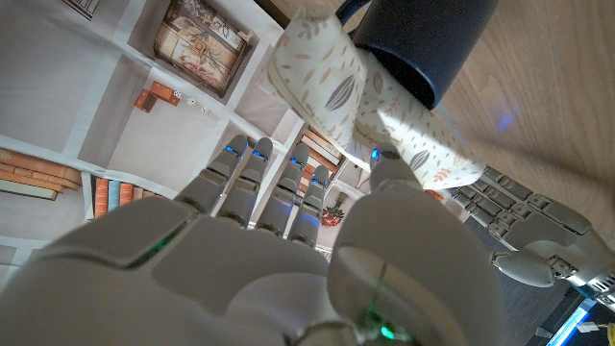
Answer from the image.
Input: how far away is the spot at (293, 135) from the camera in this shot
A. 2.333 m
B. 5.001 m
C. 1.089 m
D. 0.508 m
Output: D
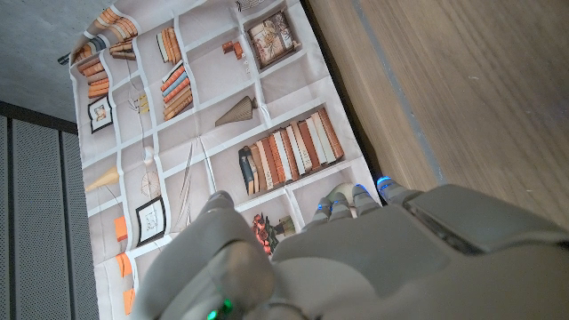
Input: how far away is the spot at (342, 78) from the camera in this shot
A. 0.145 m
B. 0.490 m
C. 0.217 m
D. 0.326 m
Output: B
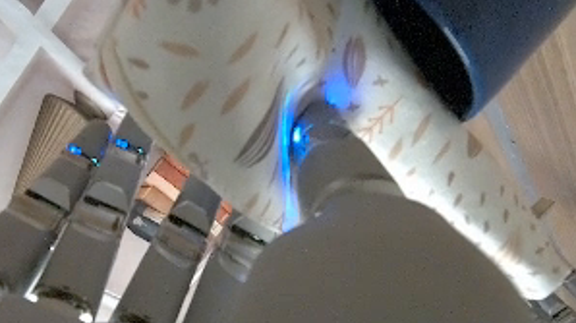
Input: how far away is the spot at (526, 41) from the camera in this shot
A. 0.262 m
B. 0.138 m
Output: B
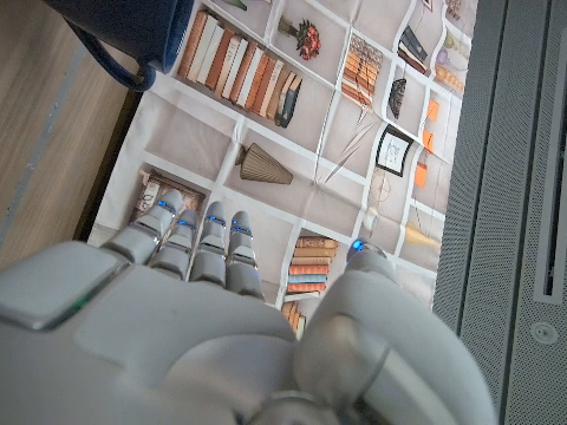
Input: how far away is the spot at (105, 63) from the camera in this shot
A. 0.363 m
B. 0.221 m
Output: B
